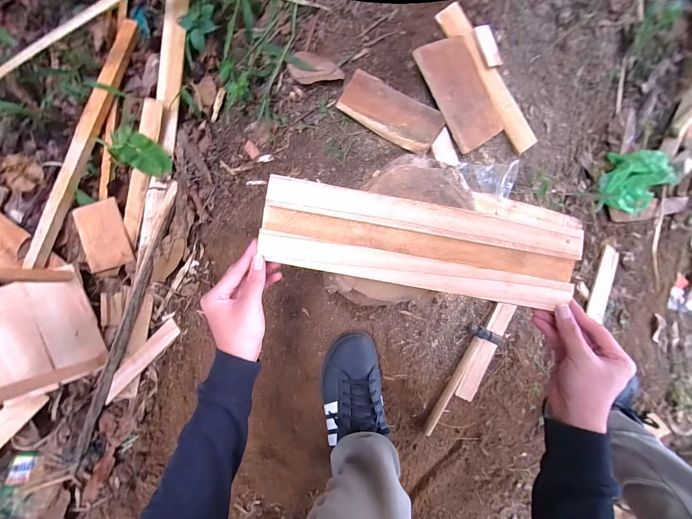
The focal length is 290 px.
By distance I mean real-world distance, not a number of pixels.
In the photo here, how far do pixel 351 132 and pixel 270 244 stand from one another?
0.987 feet

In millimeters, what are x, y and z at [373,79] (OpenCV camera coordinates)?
(49, -325, 531)

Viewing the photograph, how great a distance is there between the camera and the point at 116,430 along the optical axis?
63.8cm

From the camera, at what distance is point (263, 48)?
578 millimetres

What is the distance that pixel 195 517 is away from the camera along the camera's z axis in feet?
0.964

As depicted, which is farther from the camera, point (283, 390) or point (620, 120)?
point (620, 120)

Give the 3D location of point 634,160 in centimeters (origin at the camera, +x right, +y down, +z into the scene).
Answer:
(68.4, -23.4, 69.9)

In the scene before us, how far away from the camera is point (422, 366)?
549 millimetres

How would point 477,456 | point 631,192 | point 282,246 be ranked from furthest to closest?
point 631,192 → point 477,456 → point 282,246

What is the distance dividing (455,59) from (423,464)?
77.1cm

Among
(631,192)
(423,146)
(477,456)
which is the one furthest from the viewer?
(631,192)

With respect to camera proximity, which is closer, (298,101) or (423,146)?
(423,146)

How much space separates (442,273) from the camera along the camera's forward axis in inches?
14.48

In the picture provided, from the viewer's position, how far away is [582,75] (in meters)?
0.583

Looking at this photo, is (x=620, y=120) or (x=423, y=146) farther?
(x=620, y=120)

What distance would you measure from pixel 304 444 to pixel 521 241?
50.2cm

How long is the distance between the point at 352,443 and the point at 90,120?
0.910m

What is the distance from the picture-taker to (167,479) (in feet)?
0.987

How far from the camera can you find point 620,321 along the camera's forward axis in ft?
2.490

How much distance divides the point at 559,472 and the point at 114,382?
2.685 ft

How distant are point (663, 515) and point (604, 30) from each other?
0.834 metres

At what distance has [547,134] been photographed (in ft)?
1.906

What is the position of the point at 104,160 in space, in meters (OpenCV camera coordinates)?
(-0.591, -0.242, 0.722)
